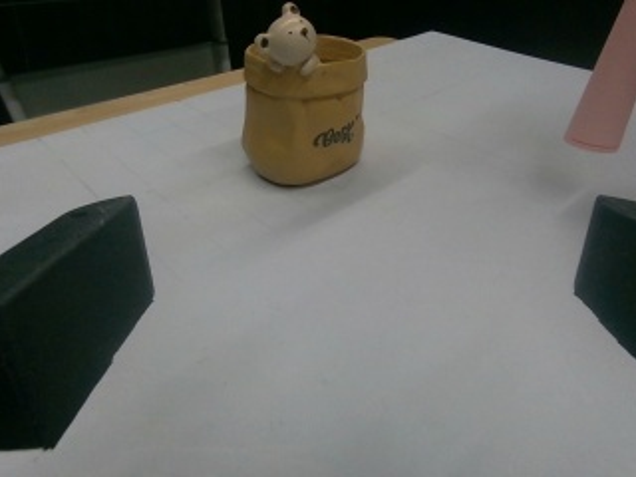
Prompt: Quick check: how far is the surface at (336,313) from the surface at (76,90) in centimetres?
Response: Roughly 171.2 centimetres in a straight line.

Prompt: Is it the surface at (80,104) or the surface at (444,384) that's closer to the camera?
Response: The surface at (444,384) is closer.

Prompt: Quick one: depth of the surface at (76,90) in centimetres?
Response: Looks like 157.1 centimetres.

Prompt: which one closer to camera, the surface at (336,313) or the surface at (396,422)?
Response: Pretty sure it's the surface at (396,422).

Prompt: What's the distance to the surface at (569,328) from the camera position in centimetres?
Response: 19.1 centimetres or so.

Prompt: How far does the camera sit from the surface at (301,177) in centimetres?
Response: About 28.1 centimetres from the camera.

